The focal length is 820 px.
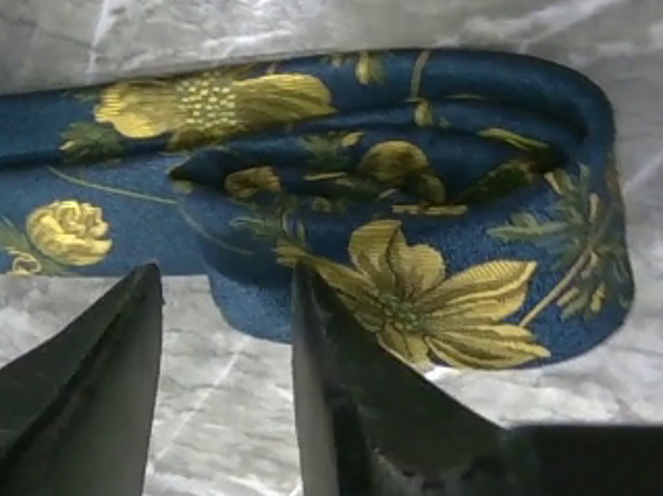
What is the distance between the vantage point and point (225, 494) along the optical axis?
0.870 feet

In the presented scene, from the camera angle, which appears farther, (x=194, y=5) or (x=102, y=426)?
(x=194, y=5)

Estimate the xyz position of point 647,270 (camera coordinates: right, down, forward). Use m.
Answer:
(0.062, 0.004, 0.170)

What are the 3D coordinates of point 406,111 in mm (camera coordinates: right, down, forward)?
(13, -25, 152)

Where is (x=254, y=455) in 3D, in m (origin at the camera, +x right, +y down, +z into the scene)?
(-0.024, 0.061, 0.248)

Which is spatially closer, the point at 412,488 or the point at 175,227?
the point at 412,488

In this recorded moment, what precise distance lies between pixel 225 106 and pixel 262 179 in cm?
1.9

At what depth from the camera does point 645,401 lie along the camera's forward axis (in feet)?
0.629

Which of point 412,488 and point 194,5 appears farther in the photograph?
point 194,5

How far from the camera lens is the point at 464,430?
7.9 centimetres

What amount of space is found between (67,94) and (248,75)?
44mm

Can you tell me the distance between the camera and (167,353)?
22.9 cm

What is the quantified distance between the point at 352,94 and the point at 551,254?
4.9 cm

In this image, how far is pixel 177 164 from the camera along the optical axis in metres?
0.169

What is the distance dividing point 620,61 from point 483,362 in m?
0.057

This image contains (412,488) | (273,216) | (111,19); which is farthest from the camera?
(111,19)

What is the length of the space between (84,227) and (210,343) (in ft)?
0.174

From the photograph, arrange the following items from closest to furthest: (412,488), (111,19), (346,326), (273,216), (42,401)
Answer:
1. (412,488)
2. (42,401)
3. (346,326)
4. (273,216)
5. (111,19)

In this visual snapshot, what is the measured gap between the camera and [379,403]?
0.289 feet

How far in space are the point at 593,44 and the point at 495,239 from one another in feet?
0.135

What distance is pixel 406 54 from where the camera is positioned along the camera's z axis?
151 millimetres

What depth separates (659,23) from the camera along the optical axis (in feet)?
0.454

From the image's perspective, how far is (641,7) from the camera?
13.8 centimetres
